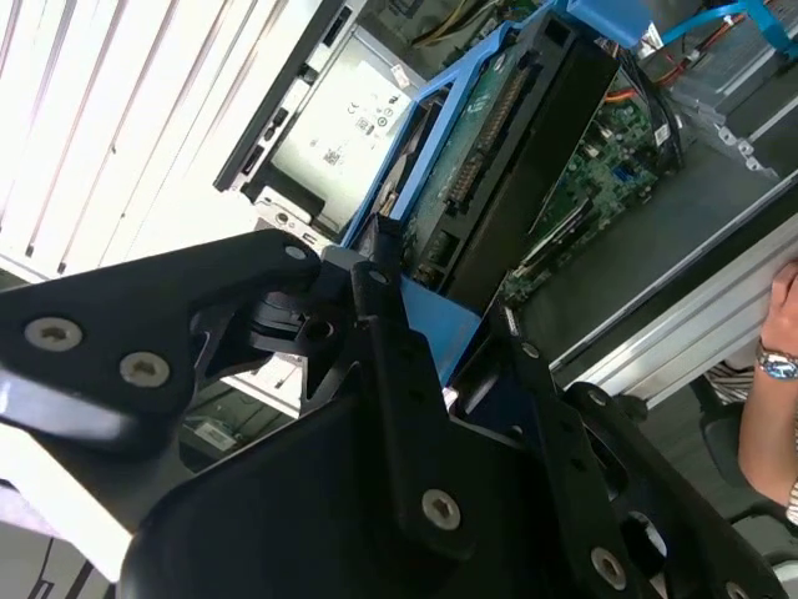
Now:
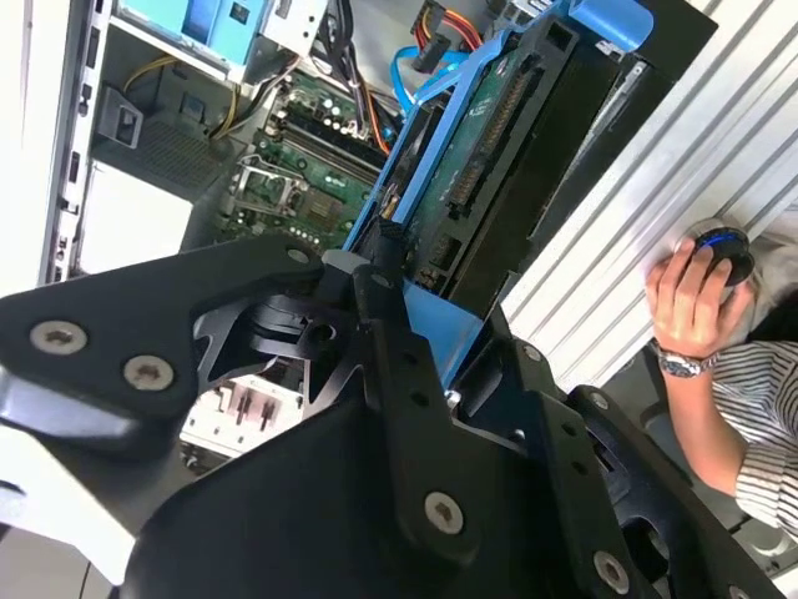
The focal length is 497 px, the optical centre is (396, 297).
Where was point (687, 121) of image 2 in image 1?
out of view
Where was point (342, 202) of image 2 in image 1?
hidden
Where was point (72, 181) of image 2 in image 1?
[324, 44]
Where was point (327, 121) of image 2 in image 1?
hidden
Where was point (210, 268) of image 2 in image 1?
on the gripper
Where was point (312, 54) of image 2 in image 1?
out of view
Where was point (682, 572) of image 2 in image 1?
on the gripper
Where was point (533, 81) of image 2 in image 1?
moved
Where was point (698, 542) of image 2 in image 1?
on the gripper
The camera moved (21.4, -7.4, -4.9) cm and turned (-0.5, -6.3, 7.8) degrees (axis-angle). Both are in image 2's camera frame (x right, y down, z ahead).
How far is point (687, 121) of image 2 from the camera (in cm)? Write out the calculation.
In image 1: out of view, so can't triangulate
Depth by eye: about 49.1 cm
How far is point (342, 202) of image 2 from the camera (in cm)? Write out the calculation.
In image 1: hidden, so can't triangulate
Depth by eye: about 53.4 cm
